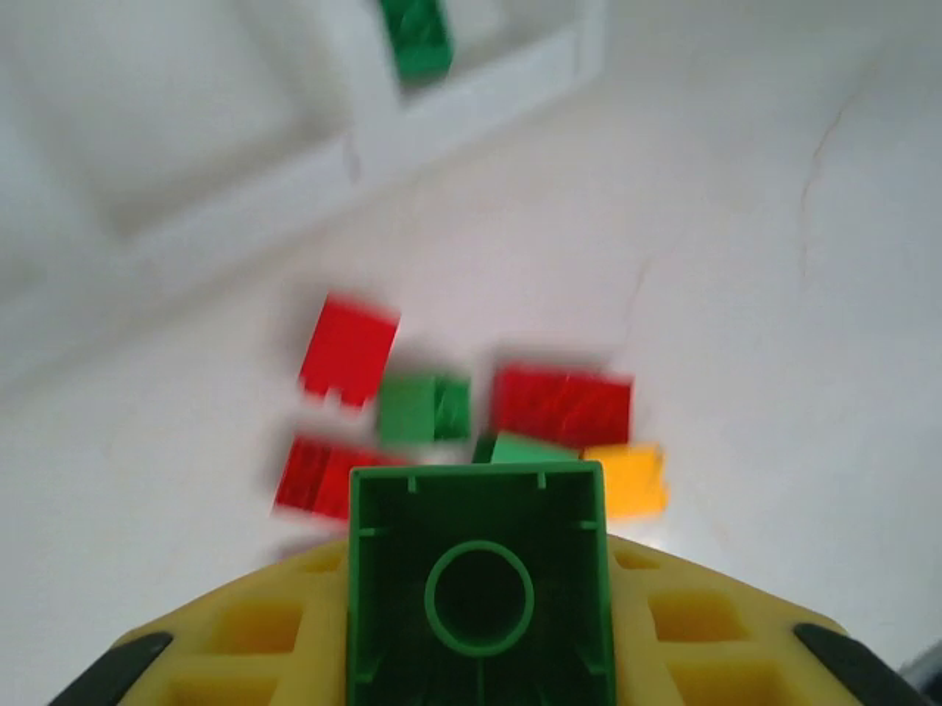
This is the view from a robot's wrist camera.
[request] Roughly how long would you say the square green brick near 423,408 is?
[reply] Lengthwise, the square green brick near 423,408 comes in at around 1.6 inches.
[request] Give the 3D distance separating the red plastic brick near 351,341 and the square green brick near 423,408.
[reply] As the crow flies, the red plastic brick near 351,341 to the square green brick near 423,408 is 1.6 inches.
[request] To pick up the red plastic brick near 351,341, how wide is it across?
[reply] The red plastic brick near 351,341 is approximately 1.2 inches in width.
